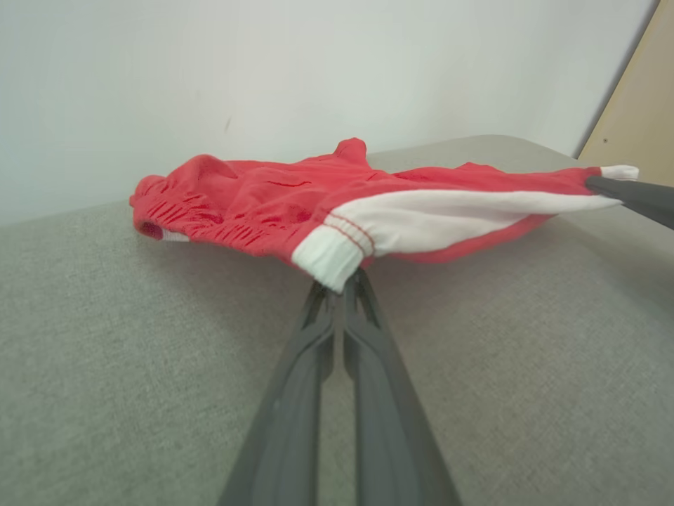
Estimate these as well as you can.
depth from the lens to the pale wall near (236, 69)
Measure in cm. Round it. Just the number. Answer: 42
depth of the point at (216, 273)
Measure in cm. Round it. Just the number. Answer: 20
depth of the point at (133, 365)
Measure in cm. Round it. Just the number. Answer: 15
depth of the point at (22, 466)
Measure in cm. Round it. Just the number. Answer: 11
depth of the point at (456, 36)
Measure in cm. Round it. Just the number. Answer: 60
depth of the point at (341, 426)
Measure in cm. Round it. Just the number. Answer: 14
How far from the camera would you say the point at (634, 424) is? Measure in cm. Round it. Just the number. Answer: 17
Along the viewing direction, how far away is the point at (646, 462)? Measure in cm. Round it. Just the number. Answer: 15
